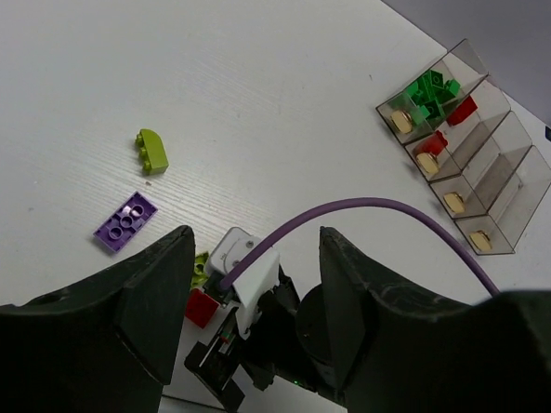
Based on this photo, does the purple lego @ (134, 213) appear left of the end effector?
Yes.
Tell me the move, in the camera's own directions (left/right, up/down, forward/back), that brings the curved yellow-green lego @ (152, 154) to where the purple lego @ (134, 213) is.
Left by 1.7 cm / down by 6.5 cm / back by 1.1 cm.
